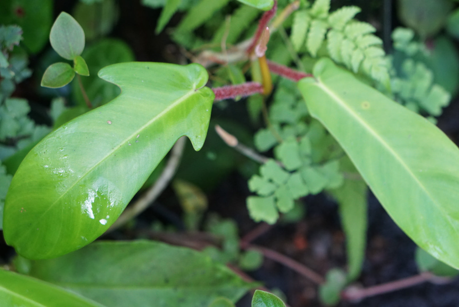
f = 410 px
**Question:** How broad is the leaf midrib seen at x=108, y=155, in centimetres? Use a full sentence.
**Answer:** The estimated width of the leaf midrib seen at x=108, y=155 is 0.2 cm.

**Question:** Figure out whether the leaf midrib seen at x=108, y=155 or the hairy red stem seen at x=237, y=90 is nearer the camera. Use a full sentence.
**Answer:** The hairy red stem seen at x=237, y=90 and the leaf midrib seen at x=108, y=155 differ in depth, and the closer of them is the leaf midrib.

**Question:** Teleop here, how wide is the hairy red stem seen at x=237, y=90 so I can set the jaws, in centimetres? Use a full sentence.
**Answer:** The hairy red stem seen at x=237, y=90 has a width of 0.6 cm.

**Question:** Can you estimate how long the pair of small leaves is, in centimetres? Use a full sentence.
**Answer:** The physical length of the pair of small leaves comes to roughly 3.7 cm.

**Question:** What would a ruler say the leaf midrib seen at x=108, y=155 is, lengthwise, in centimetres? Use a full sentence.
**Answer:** The actual length of the leaf midrib seen at x=108, y=155 is close to 11.5 cm.

